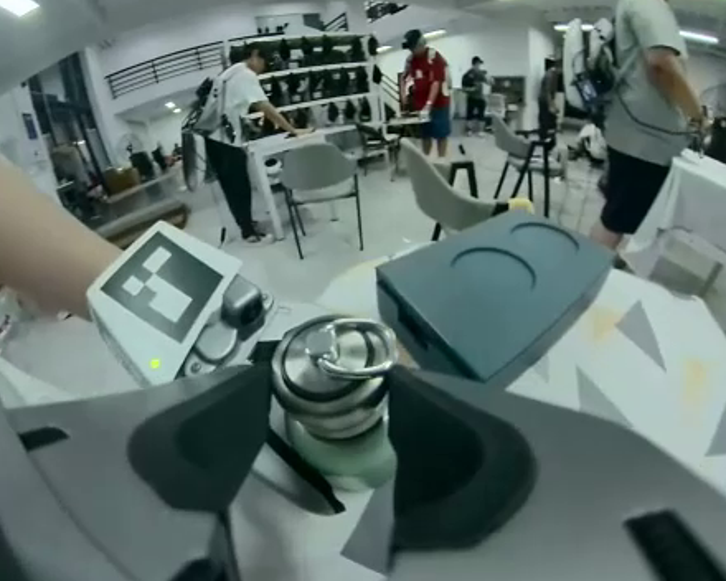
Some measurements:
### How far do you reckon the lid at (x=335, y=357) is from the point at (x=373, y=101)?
Somewhere around 393.4 cm.

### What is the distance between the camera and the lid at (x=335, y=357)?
Estimated at 10.7 cm.

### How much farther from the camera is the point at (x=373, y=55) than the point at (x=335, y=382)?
The point at (x=373, y=55) sits 235.8 cm further back.

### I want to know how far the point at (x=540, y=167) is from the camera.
Roughly 145.9 cm from the viewpoint.

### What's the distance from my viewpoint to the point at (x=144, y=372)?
Roughly 9.8 cm.

